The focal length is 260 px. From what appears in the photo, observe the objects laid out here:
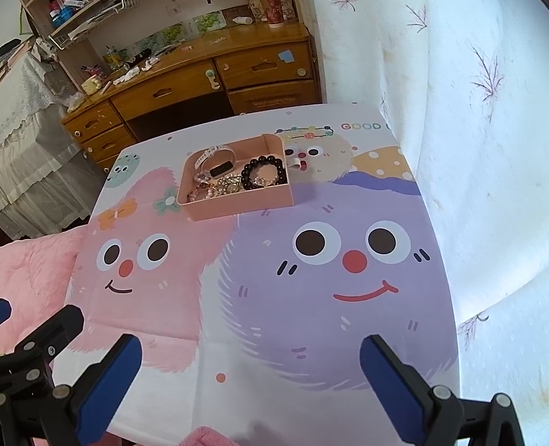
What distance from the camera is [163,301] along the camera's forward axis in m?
0.348

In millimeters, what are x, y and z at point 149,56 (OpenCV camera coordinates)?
(-623, -917, 1059)

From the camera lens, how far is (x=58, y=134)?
98.5 cm

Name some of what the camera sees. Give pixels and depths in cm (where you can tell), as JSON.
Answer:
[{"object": "pink tray", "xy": [241, 207], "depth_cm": 40.2}, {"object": "black bead bracelet", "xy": [264, 171]}, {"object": "white smartwatch", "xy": [214, 159], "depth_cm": 47.0}]

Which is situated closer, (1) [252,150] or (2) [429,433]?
(2) [429,433]

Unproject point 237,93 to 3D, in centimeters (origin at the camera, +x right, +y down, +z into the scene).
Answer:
(-13.4, -51.7, 93.8)

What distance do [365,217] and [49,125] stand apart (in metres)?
1.507

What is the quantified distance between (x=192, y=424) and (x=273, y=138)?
457mm

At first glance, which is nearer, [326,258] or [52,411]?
[52,411]

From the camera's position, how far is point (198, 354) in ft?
0.970

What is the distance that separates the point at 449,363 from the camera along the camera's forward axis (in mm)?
234

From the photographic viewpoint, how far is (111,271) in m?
0.400

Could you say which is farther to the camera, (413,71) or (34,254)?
(34,254)

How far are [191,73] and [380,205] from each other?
0.861 metres

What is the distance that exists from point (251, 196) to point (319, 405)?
0.294 metres

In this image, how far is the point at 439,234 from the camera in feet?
1.060

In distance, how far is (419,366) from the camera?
0.794 feet

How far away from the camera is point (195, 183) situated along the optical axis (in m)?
0.453
